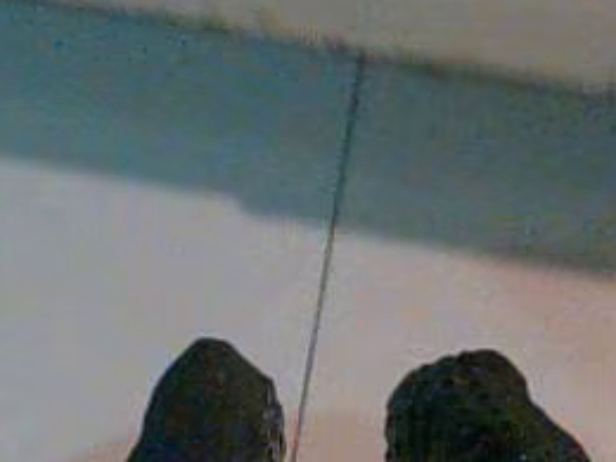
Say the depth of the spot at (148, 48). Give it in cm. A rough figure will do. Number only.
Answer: 69
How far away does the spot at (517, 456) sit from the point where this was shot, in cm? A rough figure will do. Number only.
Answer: 8
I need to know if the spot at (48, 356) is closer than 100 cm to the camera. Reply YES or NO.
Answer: YES
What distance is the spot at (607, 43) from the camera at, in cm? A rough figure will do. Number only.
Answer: 61
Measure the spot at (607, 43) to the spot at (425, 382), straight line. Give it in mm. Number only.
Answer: 552
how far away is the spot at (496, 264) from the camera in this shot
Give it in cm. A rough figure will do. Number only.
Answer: 66
